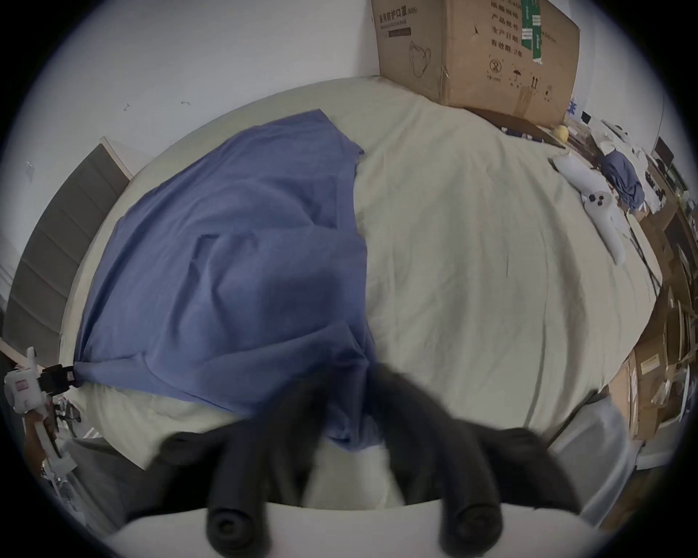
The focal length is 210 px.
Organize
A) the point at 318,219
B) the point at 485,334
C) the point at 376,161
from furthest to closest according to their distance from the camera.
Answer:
1. the point at 376,161
2. the point at 318,219
3. the point at 485,334

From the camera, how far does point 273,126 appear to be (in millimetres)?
285

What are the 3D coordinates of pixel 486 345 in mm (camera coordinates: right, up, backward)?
(100, -48, -124)

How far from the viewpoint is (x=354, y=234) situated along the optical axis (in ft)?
0.56

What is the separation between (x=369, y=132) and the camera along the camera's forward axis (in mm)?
269

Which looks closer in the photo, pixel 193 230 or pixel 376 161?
pixel 193 230

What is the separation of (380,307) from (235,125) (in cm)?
67.5

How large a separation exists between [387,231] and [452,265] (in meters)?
0.06

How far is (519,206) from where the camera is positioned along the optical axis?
0.565ft

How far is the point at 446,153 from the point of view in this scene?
0.23 meters

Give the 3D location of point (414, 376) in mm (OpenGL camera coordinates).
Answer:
(43, -63, -122)

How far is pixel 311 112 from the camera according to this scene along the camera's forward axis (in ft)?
1.02

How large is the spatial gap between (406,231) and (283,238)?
0.10 metres

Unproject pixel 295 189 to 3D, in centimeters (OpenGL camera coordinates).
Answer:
(-5.8, 9.8, -20.7)

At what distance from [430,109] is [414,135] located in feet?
0.60

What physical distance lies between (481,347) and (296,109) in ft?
1.97

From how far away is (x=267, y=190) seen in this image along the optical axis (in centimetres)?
19.9

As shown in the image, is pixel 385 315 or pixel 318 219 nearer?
pixel 385 315

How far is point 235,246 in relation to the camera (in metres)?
0.16

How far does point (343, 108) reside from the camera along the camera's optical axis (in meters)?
0.36

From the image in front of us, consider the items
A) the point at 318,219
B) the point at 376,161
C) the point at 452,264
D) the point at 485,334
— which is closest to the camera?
the point at 485,334

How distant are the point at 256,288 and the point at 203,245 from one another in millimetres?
100

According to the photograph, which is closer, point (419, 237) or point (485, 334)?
point (485, 334)
